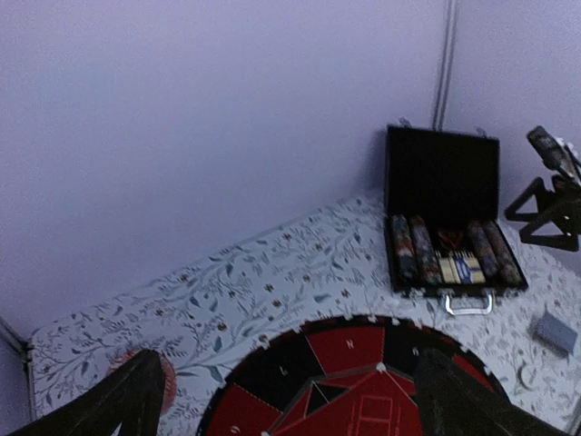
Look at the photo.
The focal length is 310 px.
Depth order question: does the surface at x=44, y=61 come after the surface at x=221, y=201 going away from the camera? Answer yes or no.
No.
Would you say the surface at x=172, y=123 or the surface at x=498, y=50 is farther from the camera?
The surface at x=498, y=50.
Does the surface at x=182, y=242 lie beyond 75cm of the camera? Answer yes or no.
No.
